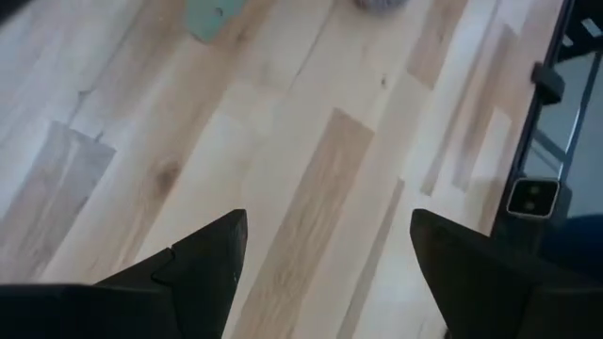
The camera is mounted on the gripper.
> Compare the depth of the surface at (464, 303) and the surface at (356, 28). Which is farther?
surface at (356, 28)
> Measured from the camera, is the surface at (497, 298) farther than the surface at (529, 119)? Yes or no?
No.
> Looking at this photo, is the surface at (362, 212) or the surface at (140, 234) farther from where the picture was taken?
surface at (362, 212)
